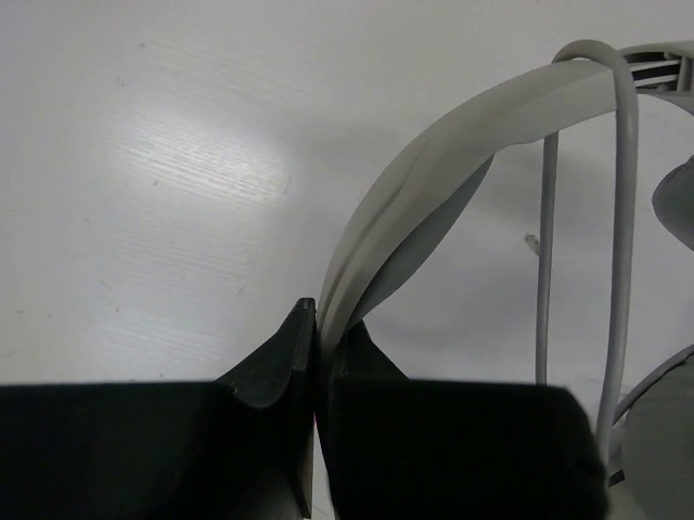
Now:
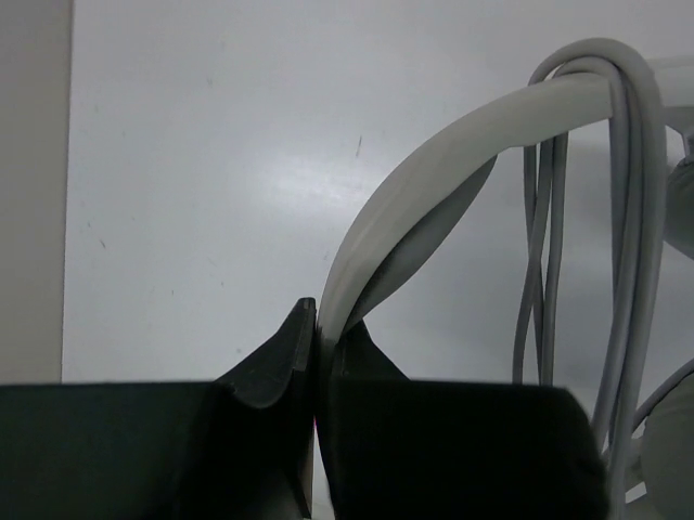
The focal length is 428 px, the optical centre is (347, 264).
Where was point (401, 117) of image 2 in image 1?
[335, 163]
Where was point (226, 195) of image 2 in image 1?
[131, 213]
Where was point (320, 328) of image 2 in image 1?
on the gripper
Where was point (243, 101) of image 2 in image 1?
[163, 112]
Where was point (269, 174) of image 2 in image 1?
[187, 198]
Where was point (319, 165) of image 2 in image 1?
[245, 196]
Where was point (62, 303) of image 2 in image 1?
out of view
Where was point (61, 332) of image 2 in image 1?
out of view
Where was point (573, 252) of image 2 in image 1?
[465, 302]
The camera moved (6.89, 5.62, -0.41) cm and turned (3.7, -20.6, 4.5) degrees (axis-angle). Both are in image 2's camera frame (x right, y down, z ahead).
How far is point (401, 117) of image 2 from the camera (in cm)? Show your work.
In image 1: (335, 163)
Lens distortion: small
Without the rotation = (335, 163) rotated by (-3.7, 20.6, -4.5) degrees = (486, 183)
Shift in x = 486 - 401 = 85 px
Pixels from centre = 486 - 347 = 139 px
Depth = (focal length * move right - pixels from centre * move ahead) / shift = (428 * 6.89 - 139 * (-0.41)) / 85 = (2948.92 - (-56.99)) / 85 = 3005.91 / 85 = 35.4 cm
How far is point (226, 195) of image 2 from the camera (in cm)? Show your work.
In image 1: (131, 213)
Lens distortion: small
Without the rotation = (131, 213) rotated by (-3.7, 20.6, -4.5) degrees = (299, 254)
Shift in x = 299 - 226 = 73 px
Pixels from centre = 299 - 347 = -48 px
Depth = (focal length * move right - pixels from centre * move ahead) / shift = (428 * 6.89 - (-48) * (-0.41)) / 73 = (2948.92 - 19.68) / 73 = 2929.24 / 73 = 40.1 cm
